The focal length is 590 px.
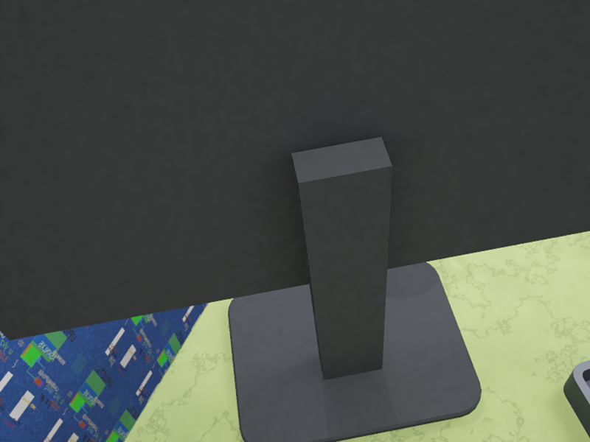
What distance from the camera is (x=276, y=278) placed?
456 millimetres

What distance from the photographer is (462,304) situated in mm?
596

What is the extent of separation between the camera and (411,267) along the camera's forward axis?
61.8 cm

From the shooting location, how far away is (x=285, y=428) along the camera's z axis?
1.719 ft

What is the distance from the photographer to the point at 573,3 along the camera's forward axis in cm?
30.8

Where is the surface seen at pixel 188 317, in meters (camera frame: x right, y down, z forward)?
(-0.204, 0.184, 1.135)

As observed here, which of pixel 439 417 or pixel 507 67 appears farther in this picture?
pixel 439 417

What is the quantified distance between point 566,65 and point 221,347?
40.1 centimetres

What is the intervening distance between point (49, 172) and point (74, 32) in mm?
95

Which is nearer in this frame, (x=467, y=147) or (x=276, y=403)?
(x=467, y=147)

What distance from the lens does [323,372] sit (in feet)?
1.757

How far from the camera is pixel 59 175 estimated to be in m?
0.342

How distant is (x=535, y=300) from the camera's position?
0.592 m

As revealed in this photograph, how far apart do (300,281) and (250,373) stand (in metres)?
0.143

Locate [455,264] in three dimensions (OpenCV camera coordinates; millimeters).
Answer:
(169, 46, 627)

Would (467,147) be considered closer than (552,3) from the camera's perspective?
No

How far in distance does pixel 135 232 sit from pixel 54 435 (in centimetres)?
59.5

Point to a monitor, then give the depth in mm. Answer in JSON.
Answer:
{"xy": [206, 191], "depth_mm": 371}
